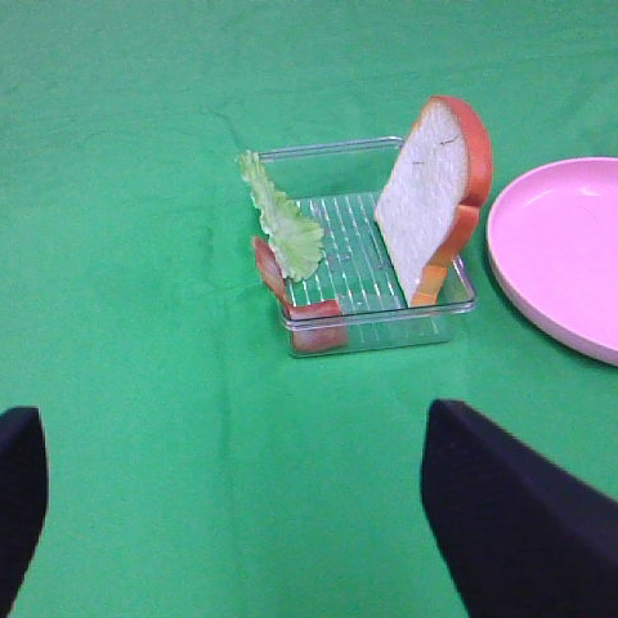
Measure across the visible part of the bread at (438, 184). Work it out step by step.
Real size ≈ 13.7 cm
Edge pixels: (397, 279), (472, 111)
Size in the image = √((472 − 397)² + (279 − 111)²) = 184 px
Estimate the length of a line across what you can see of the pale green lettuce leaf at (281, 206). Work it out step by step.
Real size ≈ 10.4 cm
Edge pixels: (262, 163), (312, 273)
Size in the image = √((312 − 262)² + (273 − 163)²) = 121 px
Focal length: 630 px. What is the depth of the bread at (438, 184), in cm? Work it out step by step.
Distance from the camera = focal length × real size ÷ size in the image = 630 × 13.7 ÷ 184 = 46.9 cm
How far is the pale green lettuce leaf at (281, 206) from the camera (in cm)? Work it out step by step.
Distance from the camera = focal length × real size ÷ size in the image = 630 × 10.4 ÷ 121 = 54.1 cm
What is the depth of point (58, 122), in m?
0.680
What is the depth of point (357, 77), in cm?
70.6
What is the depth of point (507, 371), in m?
0.448
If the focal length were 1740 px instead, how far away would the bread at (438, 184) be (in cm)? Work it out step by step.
Distance from the camera = focal length × real size ÷ size in the image = 1740 × 13.7 ÷ 184 = 129.6 cm
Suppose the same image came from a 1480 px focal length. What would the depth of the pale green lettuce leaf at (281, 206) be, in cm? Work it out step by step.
Distance from the camera = focal length × real size ÷ size in the image = 1480 × 10.4 ÷ 121 = 127.2 cm
